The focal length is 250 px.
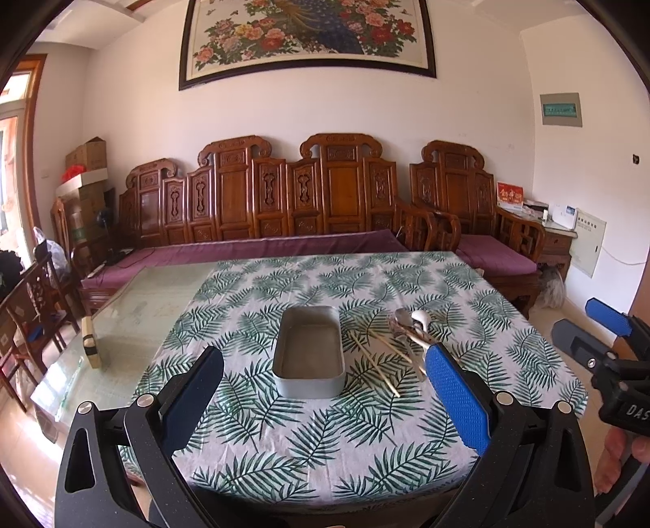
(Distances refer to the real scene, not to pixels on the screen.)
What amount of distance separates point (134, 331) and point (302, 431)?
549mm

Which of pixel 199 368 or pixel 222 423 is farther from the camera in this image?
pixel 222 423

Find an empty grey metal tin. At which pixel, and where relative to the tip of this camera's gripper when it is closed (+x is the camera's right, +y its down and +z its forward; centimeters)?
[309, 353], offset (-3.1, 12.4, 36.4)

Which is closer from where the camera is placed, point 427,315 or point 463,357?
point 463,357

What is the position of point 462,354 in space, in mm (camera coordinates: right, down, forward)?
(296, 168, 462)

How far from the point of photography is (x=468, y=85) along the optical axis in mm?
1230

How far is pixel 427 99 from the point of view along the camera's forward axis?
1.312 meters

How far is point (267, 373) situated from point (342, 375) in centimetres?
15.6

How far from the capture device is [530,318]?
1.188 metres

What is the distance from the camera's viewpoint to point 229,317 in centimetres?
61.4

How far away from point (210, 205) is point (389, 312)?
4.645 feet

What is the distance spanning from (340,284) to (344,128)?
1.198 m

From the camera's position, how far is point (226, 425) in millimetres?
336

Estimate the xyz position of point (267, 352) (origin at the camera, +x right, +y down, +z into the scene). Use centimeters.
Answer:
(-12.0, 16.0, 50.0)

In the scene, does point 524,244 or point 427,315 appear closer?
point 427,315

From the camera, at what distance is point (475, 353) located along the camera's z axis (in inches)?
17.98

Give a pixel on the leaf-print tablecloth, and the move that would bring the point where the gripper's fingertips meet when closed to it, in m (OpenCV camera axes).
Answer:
[325, 447], offset (0.002, 0.220, 0.180)

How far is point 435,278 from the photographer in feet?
2.541

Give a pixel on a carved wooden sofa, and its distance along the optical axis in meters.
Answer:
(284,203), 1.523 meters

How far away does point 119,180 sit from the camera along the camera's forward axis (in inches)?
56.34

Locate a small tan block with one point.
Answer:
[92, 341]
